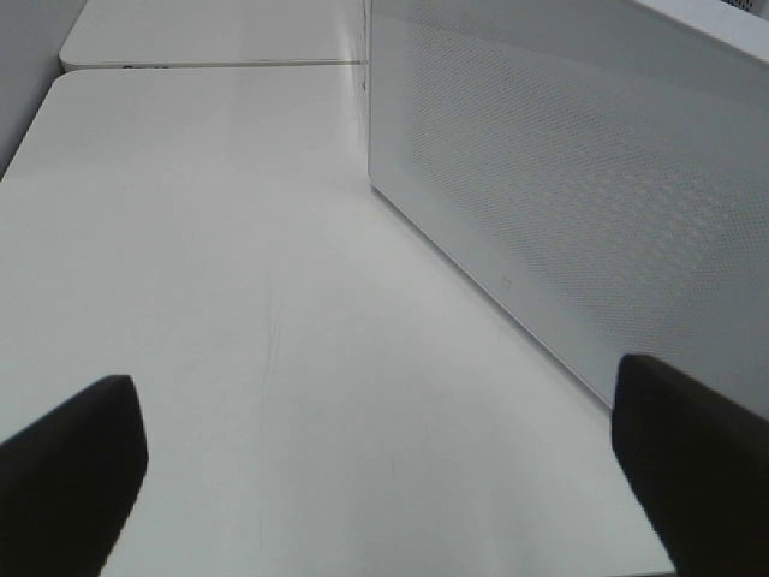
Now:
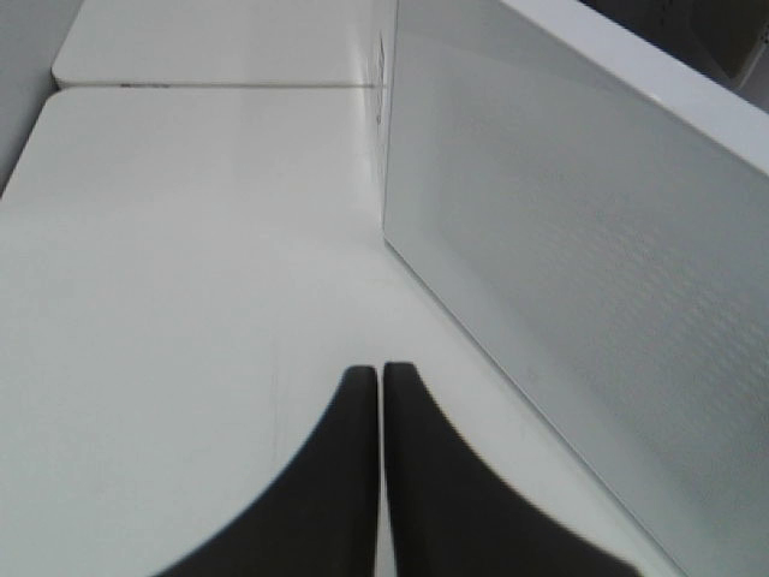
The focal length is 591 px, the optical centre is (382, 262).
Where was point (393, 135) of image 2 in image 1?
[372, 72]
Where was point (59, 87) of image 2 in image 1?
[65, 70]
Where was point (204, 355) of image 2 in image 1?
[202, 285]
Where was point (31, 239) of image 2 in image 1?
[40, 195]
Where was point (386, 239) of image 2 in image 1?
[373, 185]
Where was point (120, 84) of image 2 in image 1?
[123, 66]
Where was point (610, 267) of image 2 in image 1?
[563, 147]
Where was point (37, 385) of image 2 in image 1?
[46, 313]
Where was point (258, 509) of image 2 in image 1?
on the gripper
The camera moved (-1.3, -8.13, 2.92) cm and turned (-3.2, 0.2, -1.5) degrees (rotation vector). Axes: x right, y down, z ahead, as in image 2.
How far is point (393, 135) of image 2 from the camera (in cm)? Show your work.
In image 1: (372, 72)
Lens distortion: small
Corrected for the turn = (372, 72) rotated by (3.2, -0.2, 1.5) degrees = (375, 35)
Parallax in y = 35 - 135 = -100 px
Pixels from centre = 35 - 262 = -227 px
Depth = (focal length * move down - pixels from centre * move ahead) / parallax = (591 * (-8.13) - (-227) * 2.92) / (-100) = (-4804.83 - (-662.84)) / (-100) = -4141.99 / (-100) = 41.4 cm
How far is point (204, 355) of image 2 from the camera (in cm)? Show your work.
In image 1: (202, 285)
Lens distortion: small
Corrected for the turn = (202, 285) rotated by (3.2, -0.2, 1.5) degrees = (200, 247)
Parallax in y = 247 - 355 = -108 px
Pixels from centre = 247 - 262 = -15 px
Depth = (focal length * move down - pixels from centre * move ahead) / parallax = (591 * (-8.13) - (-15) * 2.92) / (-108) = (-4804.83 - (-43.8)) / (-108) = -4761.03 / (-108) = 44.1 cm
